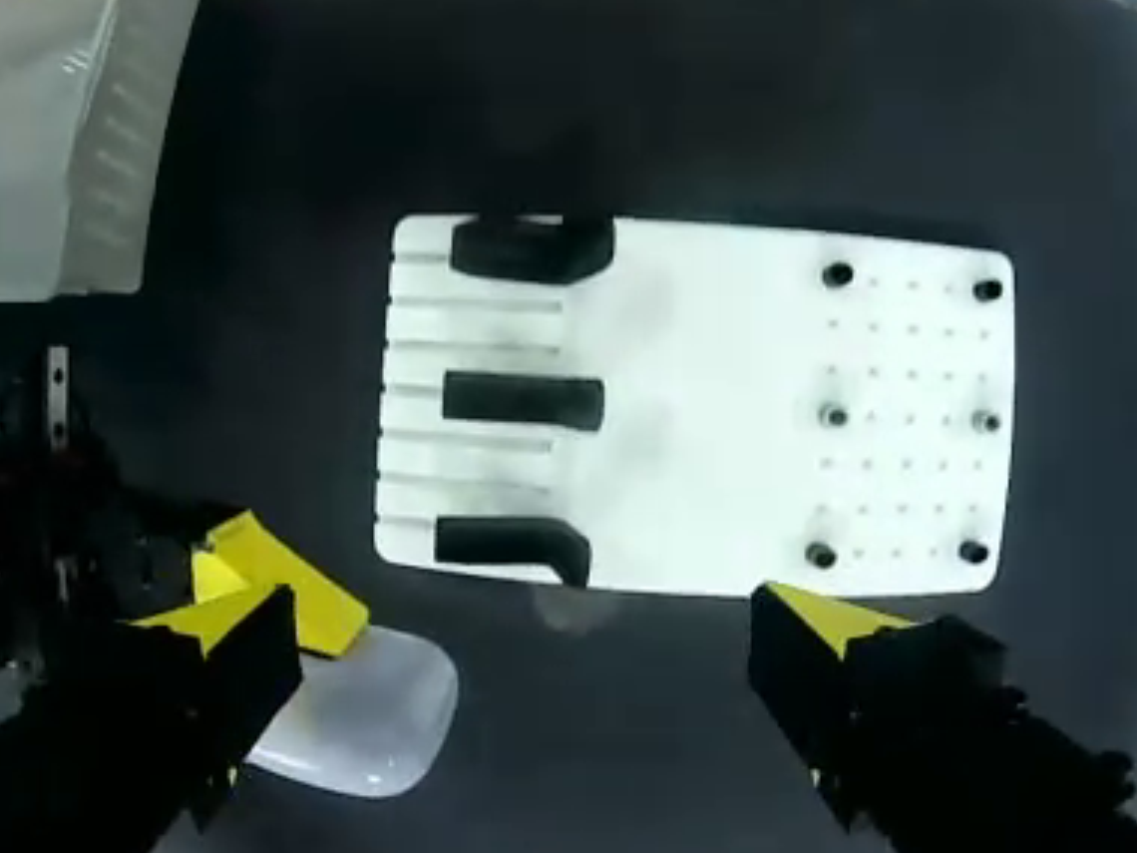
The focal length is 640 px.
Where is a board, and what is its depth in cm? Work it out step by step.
Position in the image: (707, 426)
Edge pixels: (686, 593), (709, 222)
Size in the image = sqrt((709 - 686)^2 + (593 - 222)^2) = 372 px
Real size ≈ 16.1 cm
Depth = focal length * real size / size in the image = 640 * 16.1 / 372 = 27.7 cm
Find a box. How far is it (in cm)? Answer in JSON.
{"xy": [37, 124], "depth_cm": 34.0}
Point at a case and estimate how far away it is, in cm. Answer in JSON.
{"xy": [369, 719], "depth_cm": 10.6}
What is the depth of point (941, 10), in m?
0.253
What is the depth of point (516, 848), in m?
0.269
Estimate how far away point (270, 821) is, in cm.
28.6
